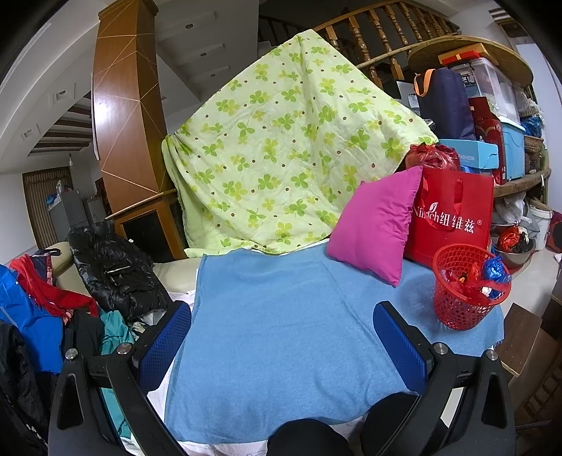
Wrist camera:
Input: What's the distance to point column 410, row 295 from the camera position? (Unit: cm) Digits only.
Output: 52.9
Input: Of point column 372, row 79 and point column 227, row 310, which lies nearer to the camera?
Output: point column 227, row 310
Input: how far away is point column 227, row 310 from point column 159, row 270
(Unit: cm) Digits only.
Output: 53.0
Input: is point column 159, row 270 further away than 50 centimeters from cam
Return a boolean.
Output: true
Input: State how much farther from the camera point column 419, row 94 is than point column 315, row 351. (Unit: cm) Digits only.
Output: 16.6
Input: Quick check: how far is point column 372, row 79 from point column 419, row 94? (Unit: cm) Digits only.
Output: 78.6
Input: Can you tell how far point column 225, row 409 is from the camera? (Unit: cm) Digits only.
Output: 34.7
